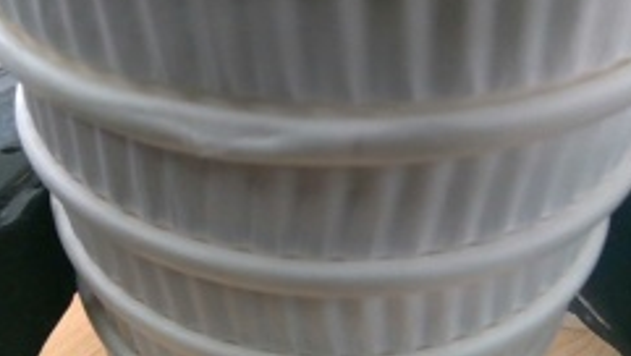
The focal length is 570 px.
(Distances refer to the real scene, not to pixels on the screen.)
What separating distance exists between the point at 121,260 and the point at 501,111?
0.05m

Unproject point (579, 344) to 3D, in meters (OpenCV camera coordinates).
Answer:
(0.143, 0.091, 0.319)

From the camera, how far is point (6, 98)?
1627 mm

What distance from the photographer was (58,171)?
0.214 ft

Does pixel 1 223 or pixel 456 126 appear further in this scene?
pixel 1 223

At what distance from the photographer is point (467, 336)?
72 mm

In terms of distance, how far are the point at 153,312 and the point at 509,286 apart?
0.04 m

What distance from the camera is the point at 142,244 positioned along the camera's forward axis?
6.3cm

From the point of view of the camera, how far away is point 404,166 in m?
0.05

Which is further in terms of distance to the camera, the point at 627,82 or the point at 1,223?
the point at 1,223

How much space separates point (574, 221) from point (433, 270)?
0.02m

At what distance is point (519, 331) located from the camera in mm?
73

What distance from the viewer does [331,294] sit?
0.06 metres

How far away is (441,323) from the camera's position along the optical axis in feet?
0.22

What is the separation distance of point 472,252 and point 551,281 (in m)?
0.02

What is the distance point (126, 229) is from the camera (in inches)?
2.47

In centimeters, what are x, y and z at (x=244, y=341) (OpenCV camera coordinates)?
(-0.9, 2.0, 7.0)

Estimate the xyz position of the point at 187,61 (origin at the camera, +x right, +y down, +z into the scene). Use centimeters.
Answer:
(-1.1, -1.0, 5.0)

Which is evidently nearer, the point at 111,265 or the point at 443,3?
the point at 443,3

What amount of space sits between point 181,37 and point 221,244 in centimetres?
2.3

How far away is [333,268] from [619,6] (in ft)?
0.12
